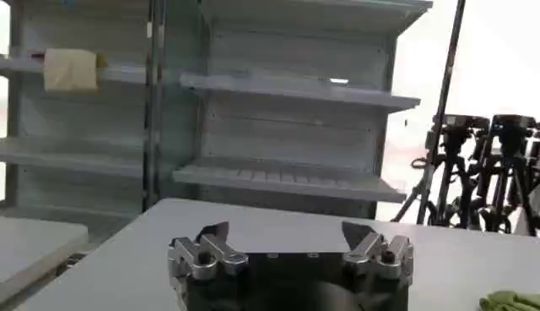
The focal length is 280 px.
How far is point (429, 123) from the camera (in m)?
1.451
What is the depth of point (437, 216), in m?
1.168
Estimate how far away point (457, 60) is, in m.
1.552
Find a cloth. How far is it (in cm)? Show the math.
Location: (70, 70)
Edges: (44, 70), (96, 70)
Apparent span = 96 - 44 = 52 px
Physical span ~ 18.9 cm
Depth = focal length * physical span / apparent span = 280 * 18.9 / 52 = 101.8 cm
